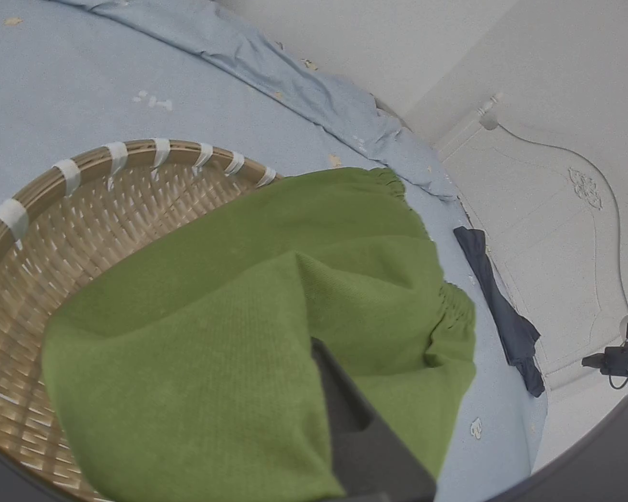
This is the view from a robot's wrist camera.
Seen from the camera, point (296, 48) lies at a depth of 113.1 centimetres.
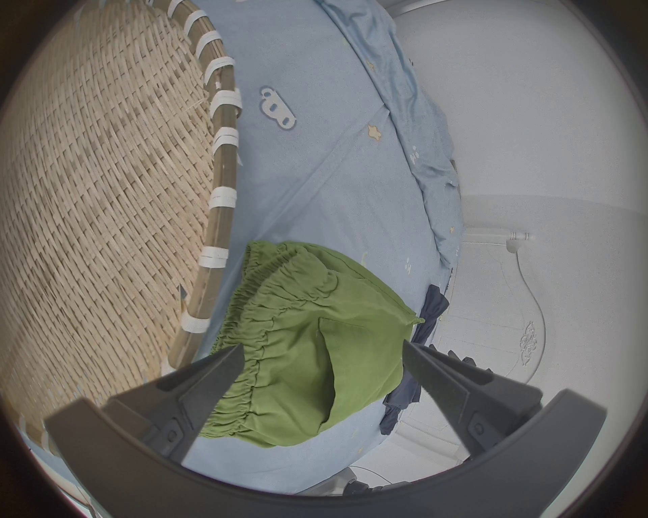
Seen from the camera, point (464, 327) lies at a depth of 78.1 centimetres.
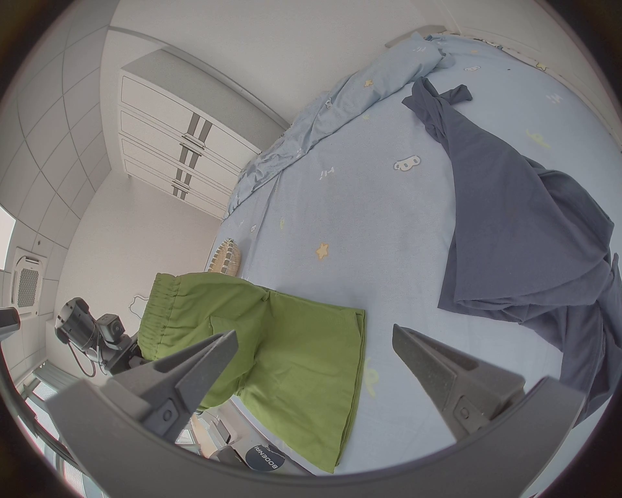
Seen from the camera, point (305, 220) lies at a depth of 43.0 centimetres.
